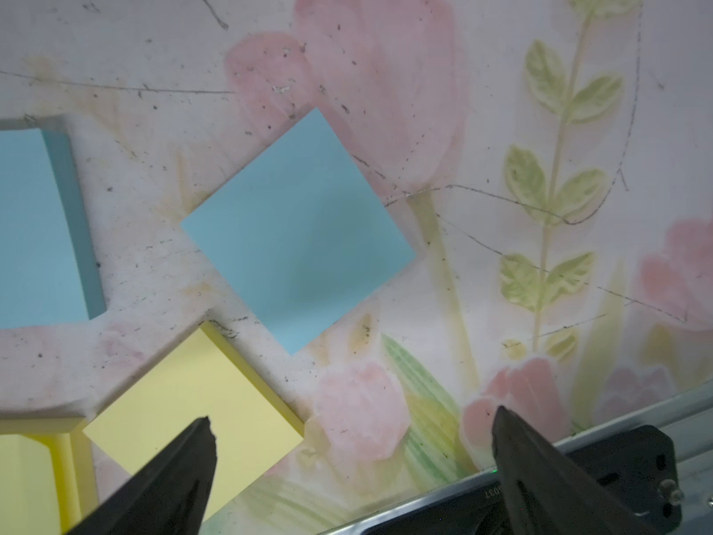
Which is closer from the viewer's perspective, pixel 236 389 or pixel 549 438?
pixel 236 389

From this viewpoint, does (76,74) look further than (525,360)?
No

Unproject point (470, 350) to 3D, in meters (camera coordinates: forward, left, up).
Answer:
(0.168, -0.063, -0.043)

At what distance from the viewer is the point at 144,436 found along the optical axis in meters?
0.149

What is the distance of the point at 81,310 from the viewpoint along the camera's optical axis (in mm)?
132

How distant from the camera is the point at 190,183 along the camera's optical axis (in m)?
0.136

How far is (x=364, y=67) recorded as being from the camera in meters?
0.134

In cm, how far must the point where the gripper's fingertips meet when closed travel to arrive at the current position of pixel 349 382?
7.0

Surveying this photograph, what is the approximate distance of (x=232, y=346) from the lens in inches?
6.10

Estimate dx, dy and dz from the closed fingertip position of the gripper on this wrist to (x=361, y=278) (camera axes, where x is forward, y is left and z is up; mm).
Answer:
(47, -3, 44)

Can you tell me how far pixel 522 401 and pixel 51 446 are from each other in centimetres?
24.5

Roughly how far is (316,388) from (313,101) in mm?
135

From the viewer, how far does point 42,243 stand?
12.4 cm

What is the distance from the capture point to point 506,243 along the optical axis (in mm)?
158

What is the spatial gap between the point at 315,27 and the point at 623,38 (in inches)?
5.79

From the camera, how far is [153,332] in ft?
0.487

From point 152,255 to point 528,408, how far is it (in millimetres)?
220

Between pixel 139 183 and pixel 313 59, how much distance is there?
3.69 inches

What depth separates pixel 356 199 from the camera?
5.30 inches

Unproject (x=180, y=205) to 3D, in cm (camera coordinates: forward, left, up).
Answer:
(13.7, 8.2, 2.7)

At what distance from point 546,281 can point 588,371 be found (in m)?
0.062

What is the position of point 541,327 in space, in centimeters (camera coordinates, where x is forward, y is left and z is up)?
(17.0, -10.3, -3.1)

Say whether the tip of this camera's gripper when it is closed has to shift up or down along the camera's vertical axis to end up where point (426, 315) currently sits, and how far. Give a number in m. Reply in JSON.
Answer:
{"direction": "up", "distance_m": 0.025}

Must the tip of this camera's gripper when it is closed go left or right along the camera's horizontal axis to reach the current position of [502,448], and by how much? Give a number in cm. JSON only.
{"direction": "right", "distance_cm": 4.5}

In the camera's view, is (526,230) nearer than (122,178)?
No
